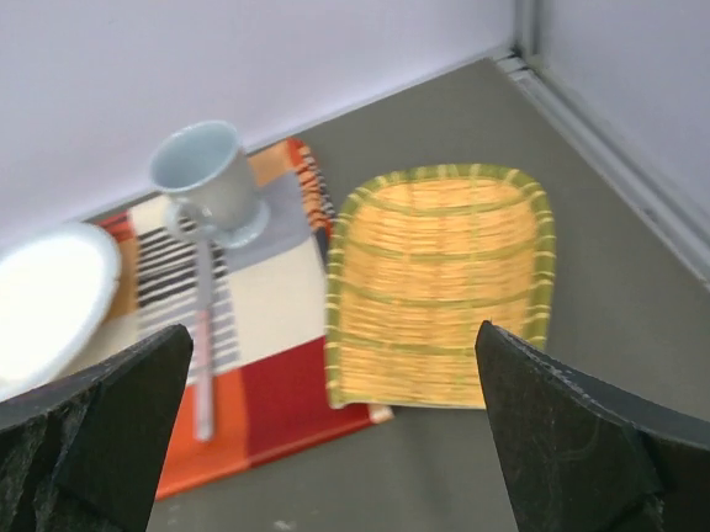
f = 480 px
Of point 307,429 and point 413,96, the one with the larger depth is point 413,96.
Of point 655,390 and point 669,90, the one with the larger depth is point 669,90.
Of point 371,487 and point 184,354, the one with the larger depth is point 371,487.
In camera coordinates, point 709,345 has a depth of twelve inches.
